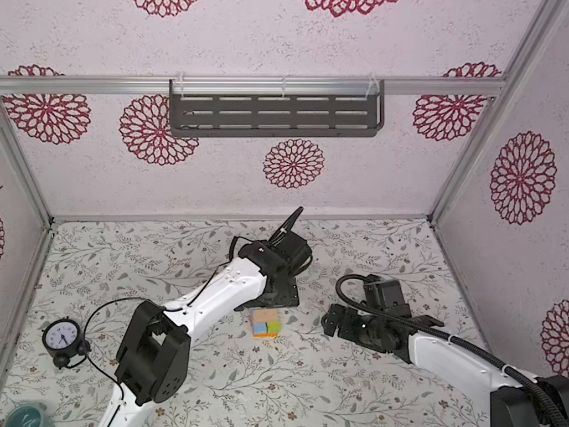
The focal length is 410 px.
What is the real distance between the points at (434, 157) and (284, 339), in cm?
65.6
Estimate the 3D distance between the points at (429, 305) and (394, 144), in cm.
43.4
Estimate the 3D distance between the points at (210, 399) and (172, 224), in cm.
54.2
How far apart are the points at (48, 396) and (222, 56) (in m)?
0.838
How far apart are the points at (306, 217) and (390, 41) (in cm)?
51.6
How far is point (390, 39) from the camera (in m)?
0.886
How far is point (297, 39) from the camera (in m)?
0.885
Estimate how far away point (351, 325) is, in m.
0.833
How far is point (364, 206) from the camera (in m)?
1.273
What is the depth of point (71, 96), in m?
0.984
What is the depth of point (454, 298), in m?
1.070
